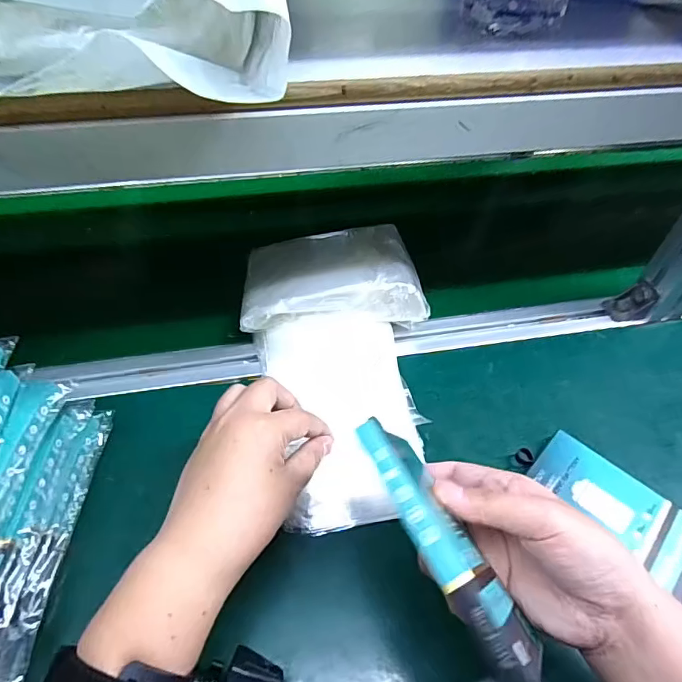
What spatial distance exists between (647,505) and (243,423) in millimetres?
302

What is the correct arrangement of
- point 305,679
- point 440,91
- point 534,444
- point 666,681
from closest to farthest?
point 666,681 < point 305,679 < point 440,91 < point 534,444

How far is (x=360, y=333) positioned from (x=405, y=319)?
0.165ft

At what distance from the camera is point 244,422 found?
10.93 inches

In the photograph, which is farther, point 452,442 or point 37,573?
point 452,442

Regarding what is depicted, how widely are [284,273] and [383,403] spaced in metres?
0.177

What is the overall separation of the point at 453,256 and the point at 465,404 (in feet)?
1.676

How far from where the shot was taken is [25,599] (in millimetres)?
285

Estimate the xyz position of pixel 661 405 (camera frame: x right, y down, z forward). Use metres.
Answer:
(0.291, 0.059, 0.428)

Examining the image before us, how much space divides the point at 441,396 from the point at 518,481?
0.148 metres

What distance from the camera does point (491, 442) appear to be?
39.1cm

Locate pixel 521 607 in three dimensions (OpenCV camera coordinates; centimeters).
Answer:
(9.9, 14.7, 26.0)

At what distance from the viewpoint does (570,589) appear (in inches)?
9.42

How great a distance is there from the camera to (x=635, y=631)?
0.765 ft

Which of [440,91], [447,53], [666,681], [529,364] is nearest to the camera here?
[666,681]

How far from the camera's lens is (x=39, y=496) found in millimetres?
307

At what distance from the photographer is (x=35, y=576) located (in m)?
0.292

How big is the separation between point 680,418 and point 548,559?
0.871 ft

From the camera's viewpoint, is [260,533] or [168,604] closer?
[168,604]

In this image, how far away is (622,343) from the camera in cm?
47.8

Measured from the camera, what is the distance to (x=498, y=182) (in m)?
0.807

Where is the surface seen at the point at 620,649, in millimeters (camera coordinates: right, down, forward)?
(139, 154, 235)

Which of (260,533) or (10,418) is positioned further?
(10,418)
